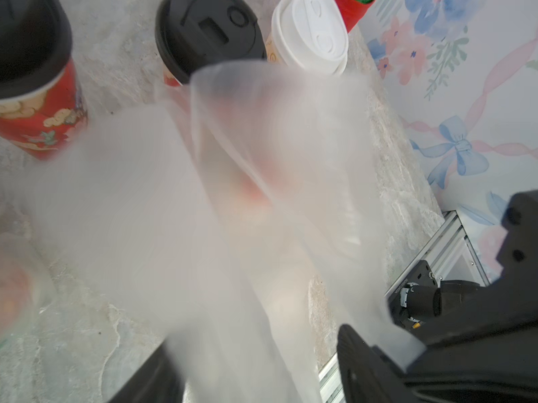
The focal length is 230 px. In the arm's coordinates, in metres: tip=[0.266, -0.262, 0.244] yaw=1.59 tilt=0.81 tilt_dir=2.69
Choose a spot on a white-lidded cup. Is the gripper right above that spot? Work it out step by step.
White-lidded cup: pixel (307, 42)
Where the gripper would land: (193, 285)
Gap right in the picture ≈ 0.062 m
Gap up in the picture ≈ 0.214 m
Picture right, in the arm's axes = (cos(yaw), sin(yaw)) = (cos(1.59), sin(1.59)) = (-0.019, 1.000)
Picture up, in the arm's axes = (-sin(yaw), cos(yaw)) = (-1.000, -0.019)
Move = gap right × picture right + gap up × picture up = 0.062 × (-0.019, 1.000) + 0.214 × (-1.000, -0.019) = (-0.215, 0.058) m
Target = tip + move = (0.266, -0.262) + (-0.215, 0.058) = (0.051, -0.204) m
Length of the move = √((-0.215)² + 0.058²) = 0.223 m
Lined up (within 0.02 m)? 0.223 ≥ 0.02, so no
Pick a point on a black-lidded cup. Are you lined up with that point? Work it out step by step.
Black-lidded cup: pixel (206, 31)
Where the gripper would land: (193, 285)
Gap right in the picture ≈ -0.027 m, after correcting for the viewing angle (in raw pixels, the point is right of the landing spot)
Gap up in the picture ≈ 0.184 m
Picture right, in the arm's axes = (cos(yaw), sin(yaw)) = (cos(1.59), sin(1.59)) = (-0.019, 1.000)
Picture up, in the arm's axes = (-sin(yaw), cos(yaw)) = (-1.000, -0.019)
Move = gap right × picture right + gap up × picture up = -0.027 × (-0.019, 1.000) + 0.184 × (-1.000, -0.019) = (-0.183, -0.030) m
Target = tip + move = (0.266, -0.262) + (-0.183, -0.030) = (0.083, -0.292) m
Length of the move = √((-0.183)² + (-0.030)²) = 0.185 m
Lined up (within 0.02 m)? 0.185 ≥ 0.02, so no
